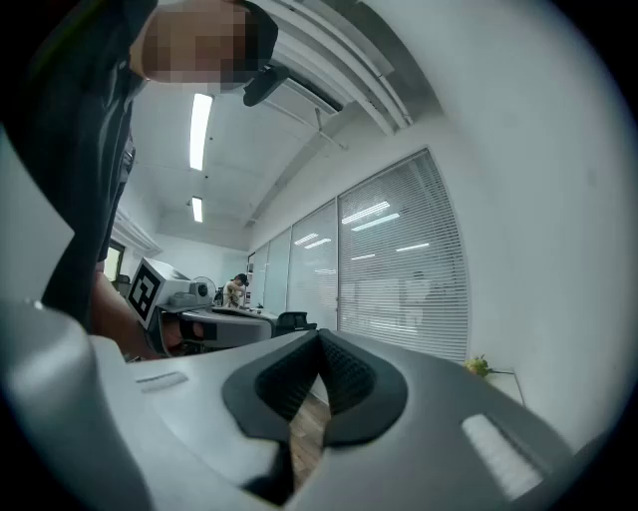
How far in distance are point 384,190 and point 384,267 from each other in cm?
75.4

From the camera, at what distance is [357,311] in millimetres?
1354

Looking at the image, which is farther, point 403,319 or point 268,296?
point 268,296

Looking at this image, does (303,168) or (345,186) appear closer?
(345,186)

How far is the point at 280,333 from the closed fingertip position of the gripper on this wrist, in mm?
1445

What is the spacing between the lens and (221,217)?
498.7 cm

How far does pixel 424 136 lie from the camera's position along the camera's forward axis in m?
1.00

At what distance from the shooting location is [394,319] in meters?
1.06

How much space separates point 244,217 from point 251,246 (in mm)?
1095

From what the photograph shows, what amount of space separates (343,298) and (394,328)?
0.60 meters

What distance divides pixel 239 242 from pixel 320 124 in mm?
5053

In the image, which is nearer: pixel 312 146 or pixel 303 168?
pixel 312 146

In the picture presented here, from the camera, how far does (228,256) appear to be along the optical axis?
5.21m

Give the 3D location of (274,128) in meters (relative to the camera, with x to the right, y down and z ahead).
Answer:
(-0.728, -2.071, 2.002)

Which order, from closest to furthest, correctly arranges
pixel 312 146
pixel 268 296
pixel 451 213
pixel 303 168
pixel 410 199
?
1. pixel 451 213
2. pixel 410 199
3. pixel 312 146
4. pixel 303 168
5. pixel 268 296

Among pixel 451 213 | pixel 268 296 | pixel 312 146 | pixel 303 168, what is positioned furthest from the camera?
pixel 268 296

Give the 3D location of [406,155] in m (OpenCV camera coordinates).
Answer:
(0.804, -0.919, 1.136)

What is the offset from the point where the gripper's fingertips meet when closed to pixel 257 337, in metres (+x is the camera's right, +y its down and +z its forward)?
(-0.062, 0.040, 0.043)

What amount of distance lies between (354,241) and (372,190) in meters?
0.57

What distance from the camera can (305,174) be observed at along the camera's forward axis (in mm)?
2758

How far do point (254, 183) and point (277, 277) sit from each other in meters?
2.38

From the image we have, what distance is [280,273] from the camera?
9.467ft

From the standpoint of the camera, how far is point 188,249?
14.473 feet

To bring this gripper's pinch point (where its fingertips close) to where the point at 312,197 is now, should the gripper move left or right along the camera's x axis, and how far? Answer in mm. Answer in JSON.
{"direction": "left", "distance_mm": 100}

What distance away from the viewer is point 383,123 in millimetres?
1179

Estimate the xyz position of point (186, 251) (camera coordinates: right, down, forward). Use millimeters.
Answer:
(-4684, -129, 4361)

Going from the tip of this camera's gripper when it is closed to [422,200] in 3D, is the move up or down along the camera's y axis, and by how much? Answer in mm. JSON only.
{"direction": "up", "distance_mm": 490}
